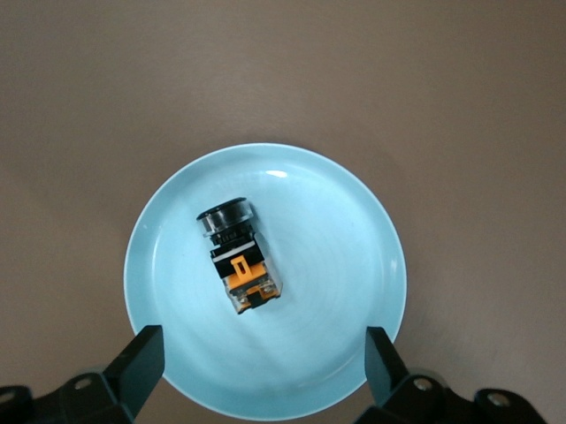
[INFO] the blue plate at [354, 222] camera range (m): 0.234
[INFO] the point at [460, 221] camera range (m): 0.237
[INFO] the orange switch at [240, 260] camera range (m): 0.208
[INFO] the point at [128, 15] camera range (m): 0.234
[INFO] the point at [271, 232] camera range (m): 0.239
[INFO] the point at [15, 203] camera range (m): 0.247
